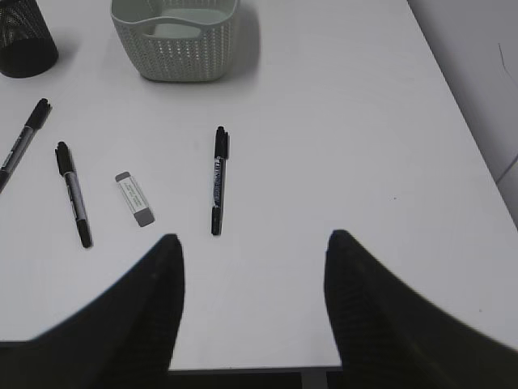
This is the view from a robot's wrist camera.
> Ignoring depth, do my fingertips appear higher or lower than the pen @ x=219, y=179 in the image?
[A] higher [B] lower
B
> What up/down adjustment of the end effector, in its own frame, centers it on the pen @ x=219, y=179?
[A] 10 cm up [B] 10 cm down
B
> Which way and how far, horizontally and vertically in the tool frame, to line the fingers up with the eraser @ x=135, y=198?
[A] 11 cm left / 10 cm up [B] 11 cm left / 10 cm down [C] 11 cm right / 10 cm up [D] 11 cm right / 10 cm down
B
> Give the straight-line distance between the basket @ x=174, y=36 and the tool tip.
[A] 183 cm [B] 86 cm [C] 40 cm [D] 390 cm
C
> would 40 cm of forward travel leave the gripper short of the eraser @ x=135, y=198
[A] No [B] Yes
A
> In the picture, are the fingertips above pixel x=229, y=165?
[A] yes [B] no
B
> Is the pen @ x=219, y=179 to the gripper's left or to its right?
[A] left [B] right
A
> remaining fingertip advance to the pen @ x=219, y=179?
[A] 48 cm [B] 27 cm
B
